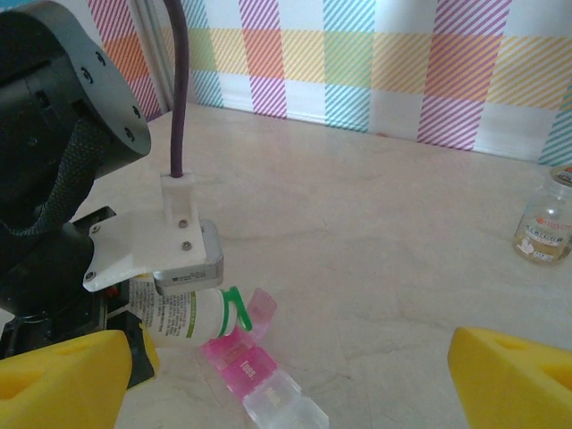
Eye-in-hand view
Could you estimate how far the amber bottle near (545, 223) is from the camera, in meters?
I'd estimate 0.336 m.
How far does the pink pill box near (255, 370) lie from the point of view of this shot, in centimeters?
About 28.0 cm.
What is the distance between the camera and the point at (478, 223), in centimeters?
Roughly 41.9 cm from the viewpoint.
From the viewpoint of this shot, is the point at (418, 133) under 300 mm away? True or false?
false
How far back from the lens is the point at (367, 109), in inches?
I'd say 24.1 in.
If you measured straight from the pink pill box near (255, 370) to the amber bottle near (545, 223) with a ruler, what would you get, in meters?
It comes to 0.305 m.
